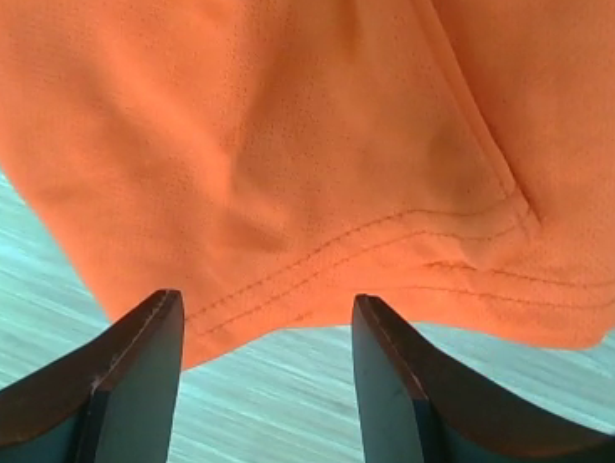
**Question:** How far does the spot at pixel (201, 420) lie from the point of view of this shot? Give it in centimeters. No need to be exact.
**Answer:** 26 centimeters

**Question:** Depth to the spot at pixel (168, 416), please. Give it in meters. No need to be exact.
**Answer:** 0.13 meters

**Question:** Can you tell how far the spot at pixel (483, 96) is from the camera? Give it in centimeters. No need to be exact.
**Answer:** 15 centimeters

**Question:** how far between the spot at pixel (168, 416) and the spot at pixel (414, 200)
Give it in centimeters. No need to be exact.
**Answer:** 8 centimeters

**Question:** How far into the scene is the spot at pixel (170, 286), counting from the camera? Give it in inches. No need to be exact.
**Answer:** 7 inches

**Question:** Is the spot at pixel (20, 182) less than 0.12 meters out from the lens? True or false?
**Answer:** false

